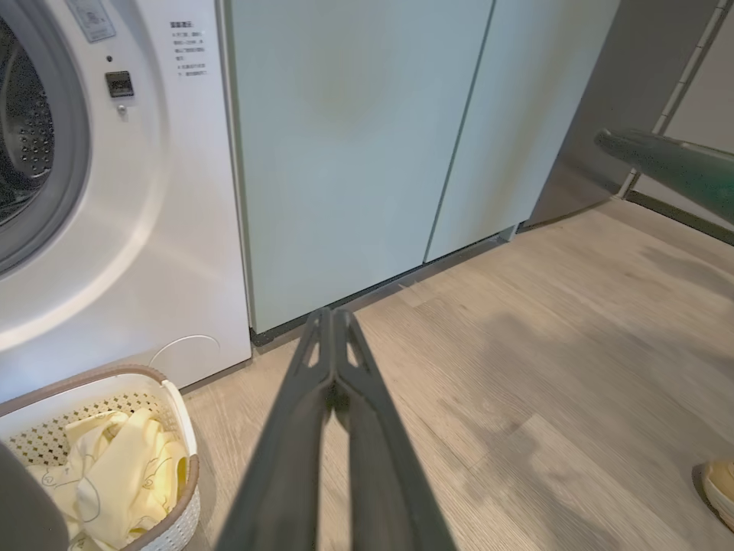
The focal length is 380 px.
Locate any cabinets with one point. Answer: [344, 154]
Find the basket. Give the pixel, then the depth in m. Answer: [77, 379], 0.443 metres
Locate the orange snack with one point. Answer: Not visible.
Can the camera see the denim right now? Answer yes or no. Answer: No.
